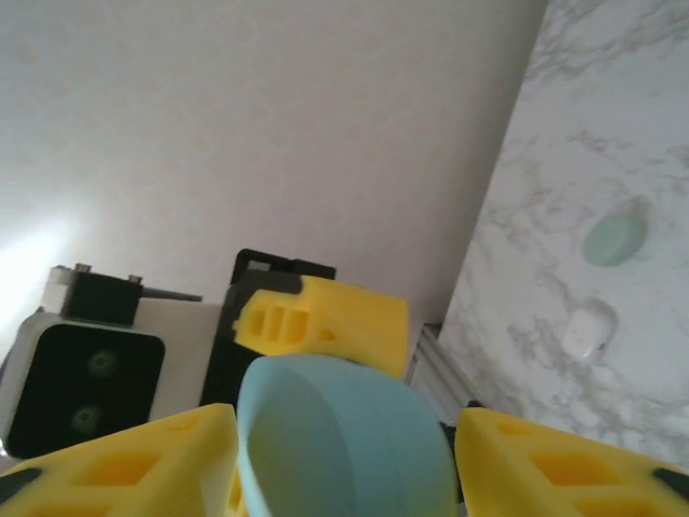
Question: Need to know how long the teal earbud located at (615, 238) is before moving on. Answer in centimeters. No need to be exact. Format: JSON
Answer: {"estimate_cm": 7}

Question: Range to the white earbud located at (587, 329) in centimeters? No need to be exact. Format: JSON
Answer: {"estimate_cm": 45}

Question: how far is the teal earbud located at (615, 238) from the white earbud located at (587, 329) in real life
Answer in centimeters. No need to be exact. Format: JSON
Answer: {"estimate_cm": 10}

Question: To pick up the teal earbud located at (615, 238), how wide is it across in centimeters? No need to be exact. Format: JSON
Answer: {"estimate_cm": 5}

